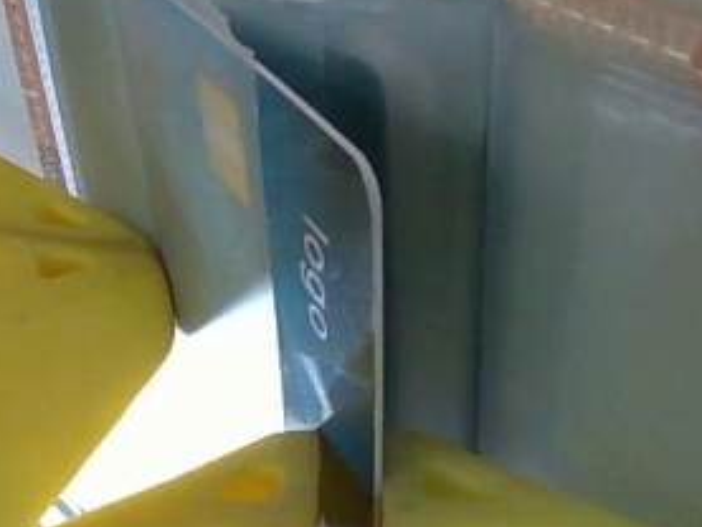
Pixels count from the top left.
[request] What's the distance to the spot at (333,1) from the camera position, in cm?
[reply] roughly 8.2 centimeters
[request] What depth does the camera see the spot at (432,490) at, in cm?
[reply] roughly 8.2 centimeters
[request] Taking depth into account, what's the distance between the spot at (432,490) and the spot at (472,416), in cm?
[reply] roughly 2.1 centimeters
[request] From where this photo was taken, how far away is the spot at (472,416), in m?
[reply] roughly 0.102 meters
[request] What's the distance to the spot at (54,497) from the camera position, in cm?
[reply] roughly 11.9 centimeters
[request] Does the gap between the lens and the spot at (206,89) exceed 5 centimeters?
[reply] yes
